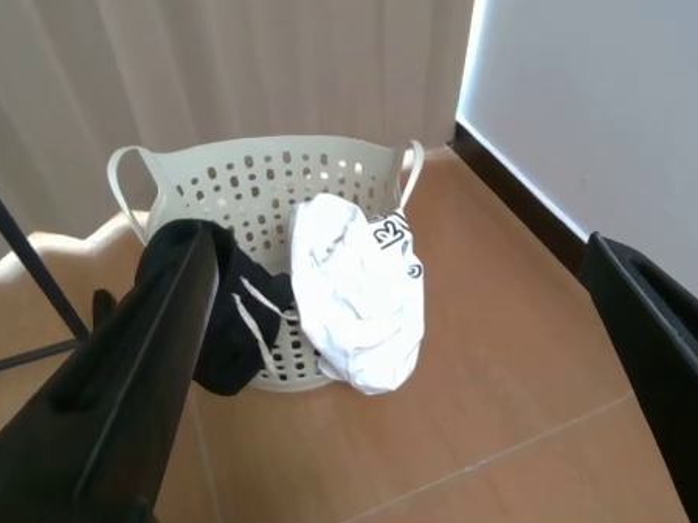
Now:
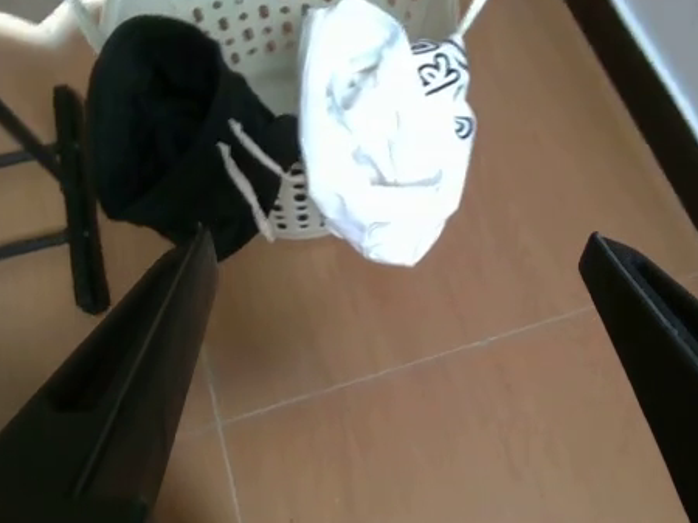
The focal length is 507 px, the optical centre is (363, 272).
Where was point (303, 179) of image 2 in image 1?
[296, 318]
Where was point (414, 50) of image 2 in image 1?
[370, 221]
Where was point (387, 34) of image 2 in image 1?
[350, 214]
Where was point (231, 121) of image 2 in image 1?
[241, 278]
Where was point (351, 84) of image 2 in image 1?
[328, 250]
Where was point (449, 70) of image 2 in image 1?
[395, 231]
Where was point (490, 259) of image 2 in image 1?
[469, 392]
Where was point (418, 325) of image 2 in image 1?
[411, 456]
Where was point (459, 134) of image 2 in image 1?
[412, 275]
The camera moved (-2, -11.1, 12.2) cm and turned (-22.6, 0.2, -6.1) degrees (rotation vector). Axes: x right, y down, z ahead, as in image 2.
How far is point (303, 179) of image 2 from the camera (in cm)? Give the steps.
In image 1: (296, 318)
Lens distortion: small
With the camera's turn undone = (296, 318) rotated by (22.6, -0.2, 6.1) degrees = (297, 105)
Parallax in y = 105 - 179 = -74 px
Pixels from centre = 105 - 272 = -167 px
Depth = (focal length * move down - pixels from centre * move ahead) / parallax = (507 * (-11.1) - (-167) * 12.2) / (-74) = (-5627.7 - (-2037.4)) / (-74) = -3590.3 / (-74) = 48.5 cm
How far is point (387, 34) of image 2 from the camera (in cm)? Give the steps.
In image 1: (350, 214)
Lens distortion: small
With the camera's turn undone = (350, 214) rotated by (22.6, -0.2, 6.1) degrees = (365, -11)
Parallax in y = -11 - 34 = -45 px
Pixels from centre = -11 - 272 = -283 px
Depth = (focal length * move down - pixels from centre * move ahead) / parallax = (507 * (-11.1) - (-283) * 12.2) / (-45) = (-5627.7 - (-3452.6)) / (-45) = -2175.1 / (-45) = 48.3 cm
